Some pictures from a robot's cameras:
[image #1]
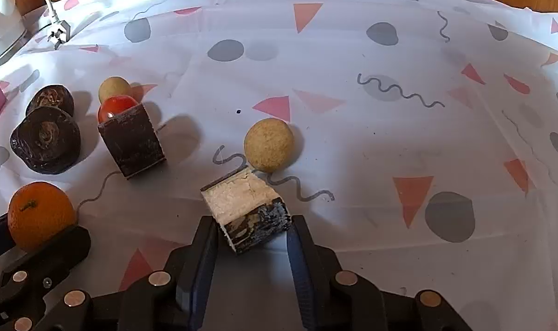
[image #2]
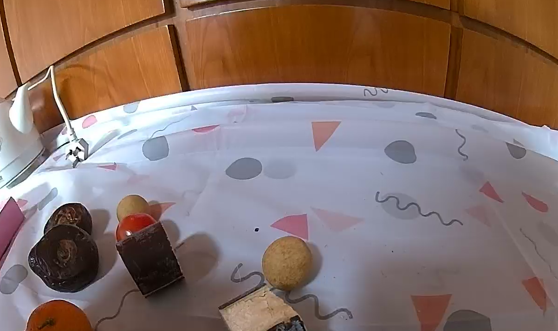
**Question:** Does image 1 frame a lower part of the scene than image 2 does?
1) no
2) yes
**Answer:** 2

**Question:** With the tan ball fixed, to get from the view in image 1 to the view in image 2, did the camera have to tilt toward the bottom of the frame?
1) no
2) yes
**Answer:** 1

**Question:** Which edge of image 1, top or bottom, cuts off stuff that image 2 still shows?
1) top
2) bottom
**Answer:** 1

